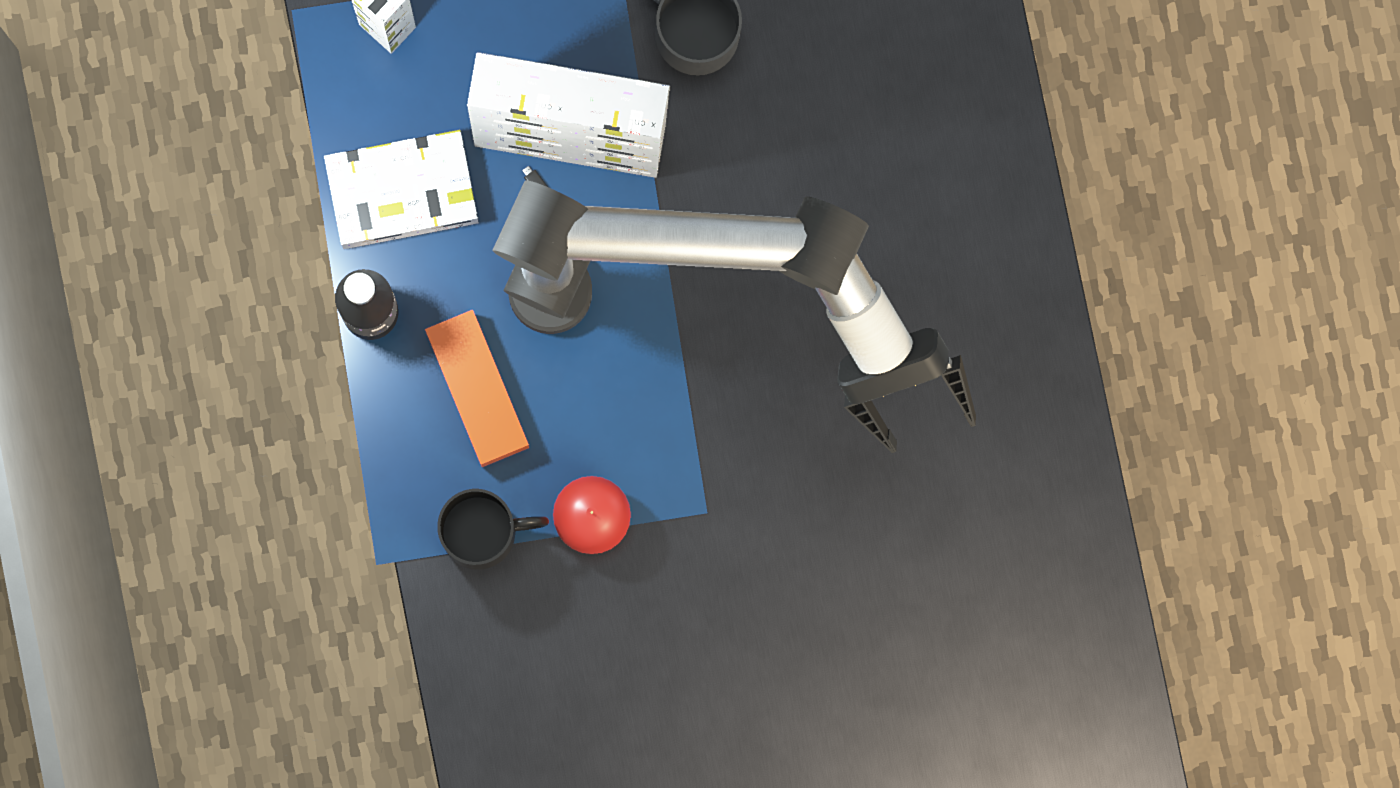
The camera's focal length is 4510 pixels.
distance from camera to the box at <401, 189>:
15.7ft.
depth of the block at <477, 388>:
15.6ft.
range the block at <477, 388> to the point at <185, 77>:
3.1ft.
point-to-point distance the point at <582, 478>–the box at <401, 189>:
1.2ft.
front-most of the point at <582, 478>, the point at <185, 77>:
The point at <582, 478>.
the bottle at <366, 304> distance from lens:
15.1ft.
the point at <349, 410> range from camera:
18.1ft.
measured depth of the point at <492, 372>:
15.6ft.
